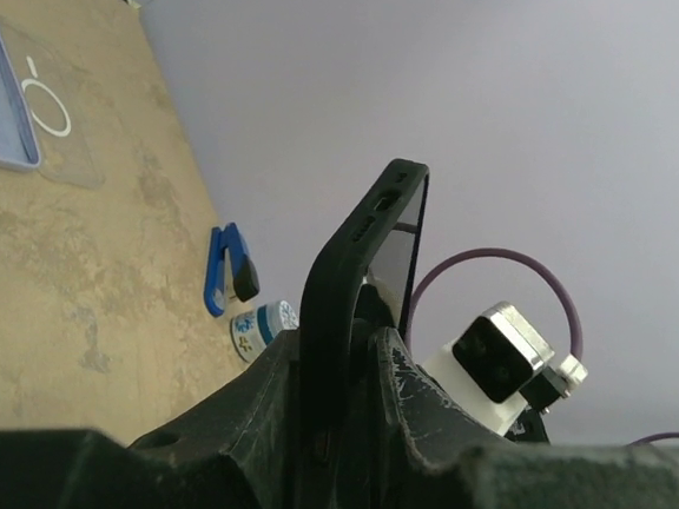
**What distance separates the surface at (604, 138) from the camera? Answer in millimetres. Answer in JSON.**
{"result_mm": 677}

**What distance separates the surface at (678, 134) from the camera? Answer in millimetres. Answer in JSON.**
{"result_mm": 656}

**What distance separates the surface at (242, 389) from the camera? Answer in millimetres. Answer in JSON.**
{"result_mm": 97}

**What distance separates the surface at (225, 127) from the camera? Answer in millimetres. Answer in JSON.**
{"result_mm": 780}

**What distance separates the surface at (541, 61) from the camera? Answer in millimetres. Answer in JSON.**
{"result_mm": 688}

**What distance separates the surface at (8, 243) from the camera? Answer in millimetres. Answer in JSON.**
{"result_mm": 370}

